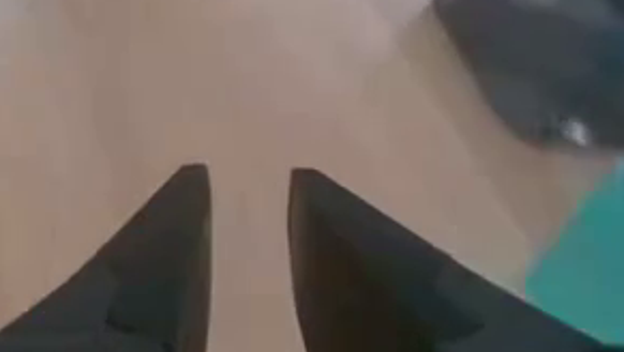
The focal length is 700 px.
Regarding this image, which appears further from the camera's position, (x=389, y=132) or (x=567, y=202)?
(x=567, y=202)

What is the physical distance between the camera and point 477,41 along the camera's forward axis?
0.41 m

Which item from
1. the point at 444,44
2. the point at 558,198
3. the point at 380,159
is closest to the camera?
the point at 380,159

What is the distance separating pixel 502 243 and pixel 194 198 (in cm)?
27.1

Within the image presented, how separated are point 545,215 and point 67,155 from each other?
23.4cm

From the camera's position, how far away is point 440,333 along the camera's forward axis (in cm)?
6.5

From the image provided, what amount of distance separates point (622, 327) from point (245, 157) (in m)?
0.15

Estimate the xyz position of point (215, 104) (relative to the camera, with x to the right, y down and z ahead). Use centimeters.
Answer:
(-4.3, -3.2, 30.9)

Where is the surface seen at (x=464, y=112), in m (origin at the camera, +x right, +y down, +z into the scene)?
(0.079, -0.035, 0.394)

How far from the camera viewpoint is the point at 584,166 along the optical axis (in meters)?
0.41

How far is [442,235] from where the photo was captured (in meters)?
0.33

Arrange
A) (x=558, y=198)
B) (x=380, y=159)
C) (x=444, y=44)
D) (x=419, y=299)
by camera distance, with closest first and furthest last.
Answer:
1. (x=419, y=299)
2. (x=380, y=159)
3. (x=558, y=198)
4. (x=444, y=44)

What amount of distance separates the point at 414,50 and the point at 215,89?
0.469 feet

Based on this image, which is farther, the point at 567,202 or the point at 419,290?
the point at 567,202

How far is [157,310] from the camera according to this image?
0.209 feet

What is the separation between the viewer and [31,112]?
0.26m

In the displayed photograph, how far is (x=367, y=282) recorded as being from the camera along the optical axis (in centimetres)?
7.8

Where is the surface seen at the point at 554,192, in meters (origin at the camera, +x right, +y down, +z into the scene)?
(0.119, 0.006, 0.383)

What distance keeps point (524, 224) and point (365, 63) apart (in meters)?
0.11

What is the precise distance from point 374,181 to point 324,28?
0.10 m

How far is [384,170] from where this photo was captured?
334mm

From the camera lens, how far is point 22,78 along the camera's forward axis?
0.27 metres

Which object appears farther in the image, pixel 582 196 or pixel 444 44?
pixel 444 44
